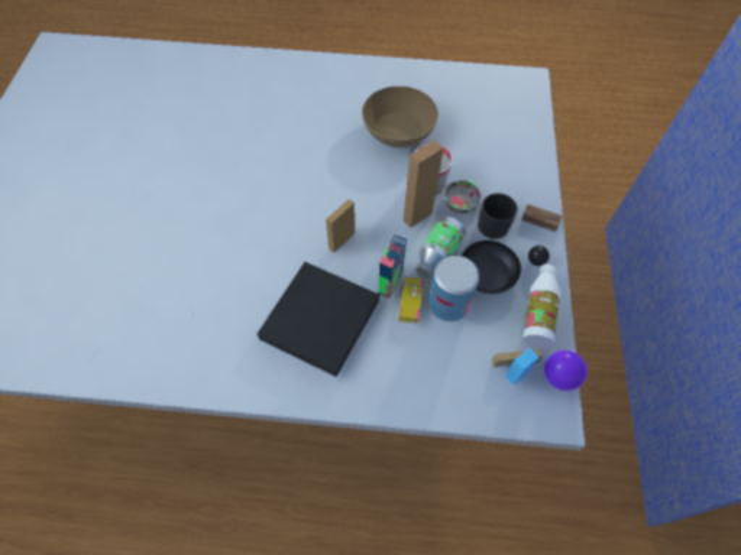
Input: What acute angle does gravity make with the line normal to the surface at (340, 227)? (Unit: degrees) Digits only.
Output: 90
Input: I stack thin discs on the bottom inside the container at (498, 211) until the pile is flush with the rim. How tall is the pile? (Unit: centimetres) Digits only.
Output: 6.0
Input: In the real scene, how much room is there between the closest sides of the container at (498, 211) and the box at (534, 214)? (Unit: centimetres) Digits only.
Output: 2.6
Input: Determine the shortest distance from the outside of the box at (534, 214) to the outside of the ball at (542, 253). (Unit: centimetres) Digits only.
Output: 6.1
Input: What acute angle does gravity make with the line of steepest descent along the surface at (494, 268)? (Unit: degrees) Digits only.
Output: 90
